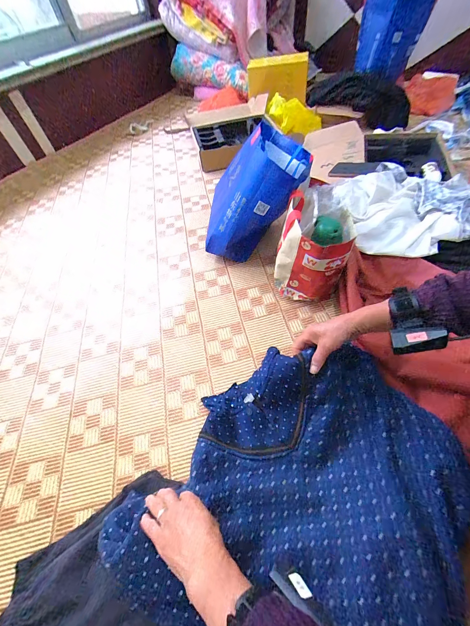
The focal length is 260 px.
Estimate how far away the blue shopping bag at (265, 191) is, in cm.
78.4
